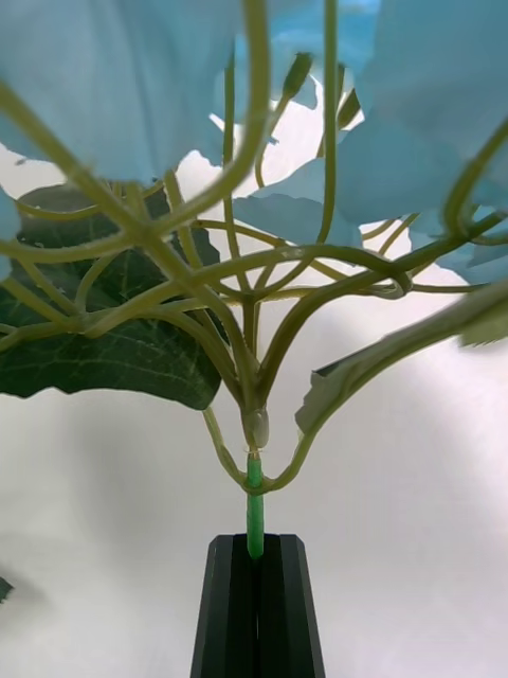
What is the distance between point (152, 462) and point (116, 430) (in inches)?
0.93

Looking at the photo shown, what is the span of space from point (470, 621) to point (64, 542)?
191mm

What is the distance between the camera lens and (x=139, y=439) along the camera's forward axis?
0.20 m

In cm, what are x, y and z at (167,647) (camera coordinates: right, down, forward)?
(-3.8, 14.5, 19.4)

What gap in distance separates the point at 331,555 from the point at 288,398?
74mm

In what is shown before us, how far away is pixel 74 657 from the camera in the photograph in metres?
0.20

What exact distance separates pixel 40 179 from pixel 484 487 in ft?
0.86

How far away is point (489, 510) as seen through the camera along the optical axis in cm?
18.3

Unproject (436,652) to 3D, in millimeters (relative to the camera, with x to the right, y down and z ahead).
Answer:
(83, 138, 182)

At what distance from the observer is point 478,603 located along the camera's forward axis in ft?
0.60

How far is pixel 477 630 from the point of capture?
181 mm

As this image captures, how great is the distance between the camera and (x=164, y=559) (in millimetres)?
197

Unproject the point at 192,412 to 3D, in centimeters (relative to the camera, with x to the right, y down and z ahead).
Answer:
(-2.7, 3.4, 19.8)

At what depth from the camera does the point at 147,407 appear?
201 millimetres

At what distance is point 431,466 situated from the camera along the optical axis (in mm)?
187

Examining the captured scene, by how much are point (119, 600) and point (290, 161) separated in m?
0.23

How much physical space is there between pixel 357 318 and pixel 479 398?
0.07m

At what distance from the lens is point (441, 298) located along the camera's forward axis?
0.623 ft
